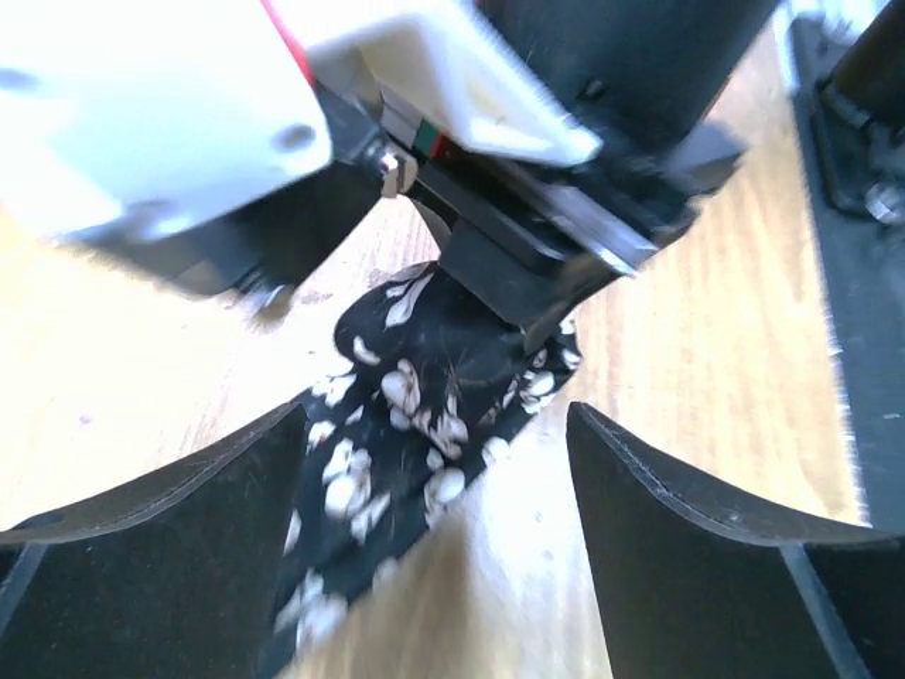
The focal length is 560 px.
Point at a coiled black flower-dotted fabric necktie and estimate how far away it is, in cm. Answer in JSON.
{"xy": [441, 388], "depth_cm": 16.1}
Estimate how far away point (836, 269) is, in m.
0.29
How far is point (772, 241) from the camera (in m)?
0.30
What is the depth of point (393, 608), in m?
0.18
